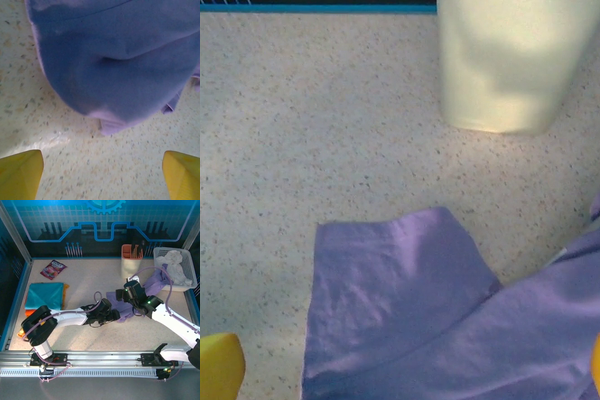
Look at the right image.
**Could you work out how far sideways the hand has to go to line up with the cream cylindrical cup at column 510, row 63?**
right: 7.6 cm

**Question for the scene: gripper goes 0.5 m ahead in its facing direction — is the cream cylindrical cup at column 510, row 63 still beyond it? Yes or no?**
no

